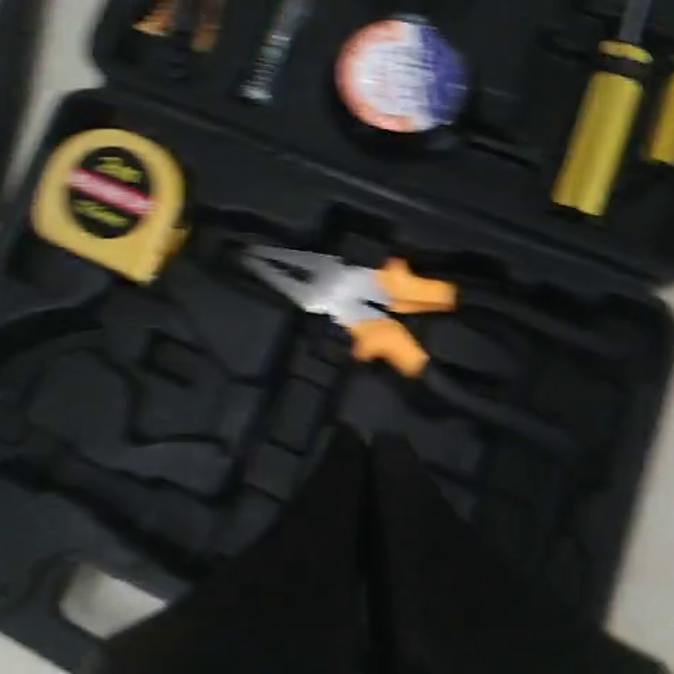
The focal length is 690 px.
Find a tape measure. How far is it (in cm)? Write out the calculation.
Pixel: (108, 202)
Opposite edges: (47, 167), (187, 230)
Apparent span = √((187 - 47)² + (230 - 167)²) = 154 px
True span ≈ 6.4 cm
Distance from the camera = focal length · true span / apparent span = 690 · 6.4 / 154 = 28.7 cm
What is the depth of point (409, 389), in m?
0.26
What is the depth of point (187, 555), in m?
0.26
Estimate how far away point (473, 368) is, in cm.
26.9
